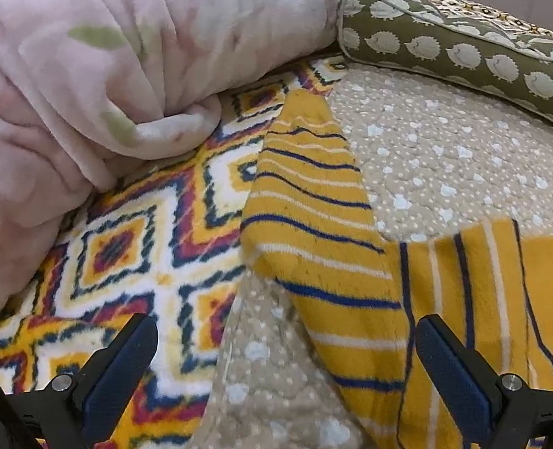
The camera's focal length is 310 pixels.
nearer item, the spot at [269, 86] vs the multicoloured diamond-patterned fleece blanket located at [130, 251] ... the multicoloured diamond-patterned fleece blanket located at [130, 251]
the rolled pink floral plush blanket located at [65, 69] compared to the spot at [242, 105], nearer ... the rolled pink floral plush blanket located at [65, 69]
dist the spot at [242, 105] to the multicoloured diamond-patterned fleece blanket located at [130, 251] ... 22.6 centimetres
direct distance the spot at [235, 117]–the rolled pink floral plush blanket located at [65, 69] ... 21.5 centimetres
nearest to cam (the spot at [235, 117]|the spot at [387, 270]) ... the spot at [387, 270]
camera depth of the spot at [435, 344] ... 9.0 centimetres
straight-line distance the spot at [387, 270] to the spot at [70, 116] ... 24.0 centimetres
